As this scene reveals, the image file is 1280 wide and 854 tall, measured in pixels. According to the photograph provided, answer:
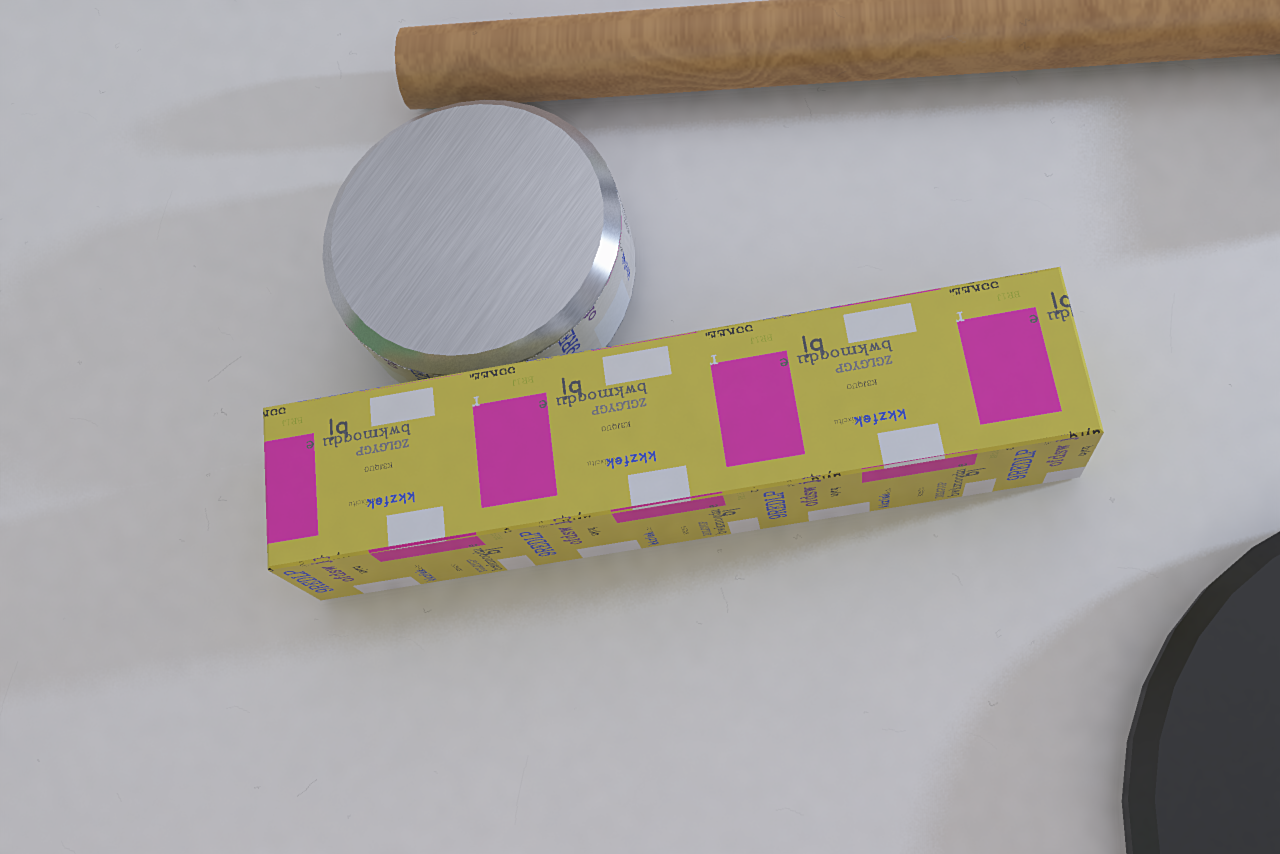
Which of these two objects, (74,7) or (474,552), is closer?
(474,552)

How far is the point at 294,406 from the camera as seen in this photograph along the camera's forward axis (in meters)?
0.355

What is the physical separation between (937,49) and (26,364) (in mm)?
290

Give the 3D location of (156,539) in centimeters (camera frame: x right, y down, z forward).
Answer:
(-14.0, 3.3, 39.0)

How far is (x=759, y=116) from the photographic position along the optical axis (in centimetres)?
40.7

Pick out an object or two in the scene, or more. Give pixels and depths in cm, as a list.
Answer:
- can [479,242]: 36.6 cm

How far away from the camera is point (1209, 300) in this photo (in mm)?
367

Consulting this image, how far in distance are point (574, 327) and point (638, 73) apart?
0.088 m

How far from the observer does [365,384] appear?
0.396m

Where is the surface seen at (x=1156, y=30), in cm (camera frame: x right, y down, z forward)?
(14.3, -11.0, 37.3)

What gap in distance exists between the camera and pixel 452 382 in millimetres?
350

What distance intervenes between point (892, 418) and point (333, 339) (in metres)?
0.172

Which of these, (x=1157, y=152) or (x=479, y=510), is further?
(x=1157, y=152)

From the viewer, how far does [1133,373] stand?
14.31 inches

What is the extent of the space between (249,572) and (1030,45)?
0.875 ft

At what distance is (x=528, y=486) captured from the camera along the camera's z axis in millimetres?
337

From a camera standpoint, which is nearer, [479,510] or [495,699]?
[479,510]

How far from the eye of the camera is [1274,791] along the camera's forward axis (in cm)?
30.8
